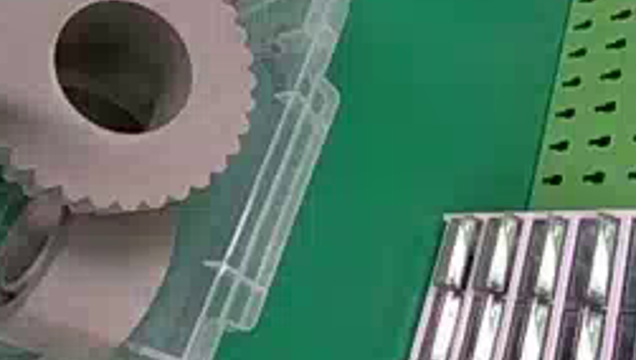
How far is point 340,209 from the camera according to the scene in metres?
0.482

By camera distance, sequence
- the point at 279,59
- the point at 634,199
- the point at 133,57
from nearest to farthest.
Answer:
1. the point at 133,57
2. the point at 279,59
3. the point at 634,199

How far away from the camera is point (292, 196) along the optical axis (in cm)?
26.9

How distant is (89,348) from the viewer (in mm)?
255

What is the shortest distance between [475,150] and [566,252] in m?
0.189

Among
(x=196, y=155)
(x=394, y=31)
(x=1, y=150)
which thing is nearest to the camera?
(x=1, y=150)

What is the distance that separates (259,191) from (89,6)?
0.105 metres

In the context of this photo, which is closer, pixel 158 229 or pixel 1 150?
pixel 1 150

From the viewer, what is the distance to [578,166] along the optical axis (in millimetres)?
670

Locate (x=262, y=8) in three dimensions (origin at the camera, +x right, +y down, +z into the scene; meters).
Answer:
(-0.034, -0.105, 0.337)

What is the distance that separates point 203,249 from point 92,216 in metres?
0.052

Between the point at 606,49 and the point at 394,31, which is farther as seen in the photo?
the point at 606,49

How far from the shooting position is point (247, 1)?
0.340 meters

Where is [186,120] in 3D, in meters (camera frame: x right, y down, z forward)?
(-0.052, -0.023, 0.213)

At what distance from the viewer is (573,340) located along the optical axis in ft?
1.408

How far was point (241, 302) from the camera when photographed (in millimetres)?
245

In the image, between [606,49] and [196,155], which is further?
[606,49]

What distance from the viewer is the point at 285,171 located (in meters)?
0.265

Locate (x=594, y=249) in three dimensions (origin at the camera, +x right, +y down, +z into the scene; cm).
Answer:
(22.1, 5.6, 44.2)

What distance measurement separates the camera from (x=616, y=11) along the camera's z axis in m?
0.747

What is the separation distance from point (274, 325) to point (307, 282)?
46mm

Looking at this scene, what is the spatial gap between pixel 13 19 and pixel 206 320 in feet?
0.449

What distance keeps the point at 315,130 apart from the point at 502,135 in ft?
1.460
